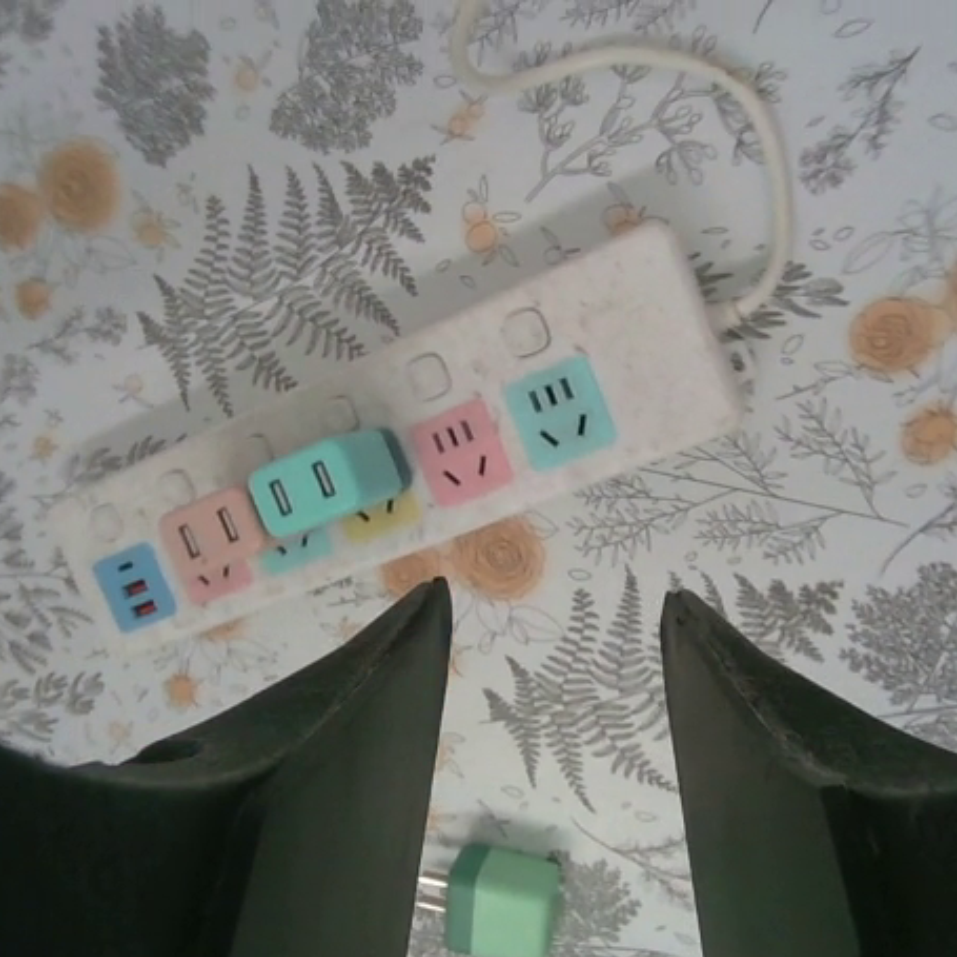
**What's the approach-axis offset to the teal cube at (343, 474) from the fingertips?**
10.4 cm

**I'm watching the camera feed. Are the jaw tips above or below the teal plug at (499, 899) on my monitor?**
above

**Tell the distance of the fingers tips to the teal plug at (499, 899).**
25.1 cm

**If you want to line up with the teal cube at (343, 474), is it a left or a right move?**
left

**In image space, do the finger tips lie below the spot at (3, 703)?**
no

